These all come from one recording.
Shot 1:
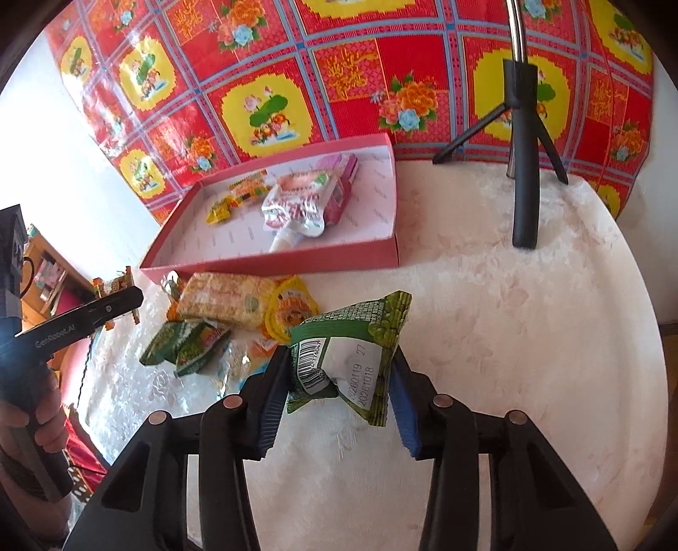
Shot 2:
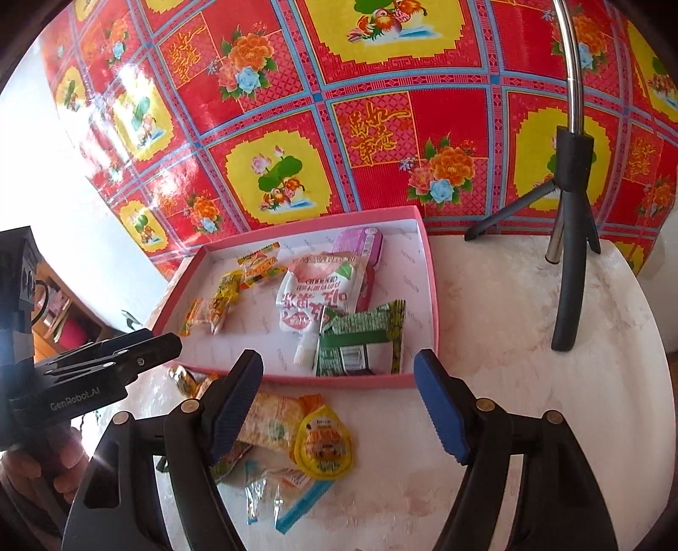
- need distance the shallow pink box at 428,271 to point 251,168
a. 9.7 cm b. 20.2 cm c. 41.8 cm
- b
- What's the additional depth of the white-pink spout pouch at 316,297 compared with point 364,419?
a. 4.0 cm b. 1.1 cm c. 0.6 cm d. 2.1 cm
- a
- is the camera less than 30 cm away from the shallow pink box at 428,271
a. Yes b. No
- a
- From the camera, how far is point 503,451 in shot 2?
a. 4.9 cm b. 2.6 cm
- a
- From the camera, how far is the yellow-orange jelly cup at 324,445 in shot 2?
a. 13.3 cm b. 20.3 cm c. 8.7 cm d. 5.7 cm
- a
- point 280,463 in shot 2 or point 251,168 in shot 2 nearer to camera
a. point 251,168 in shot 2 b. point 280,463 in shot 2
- b
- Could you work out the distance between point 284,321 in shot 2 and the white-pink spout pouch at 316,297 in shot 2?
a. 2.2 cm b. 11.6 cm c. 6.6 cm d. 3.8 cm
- d
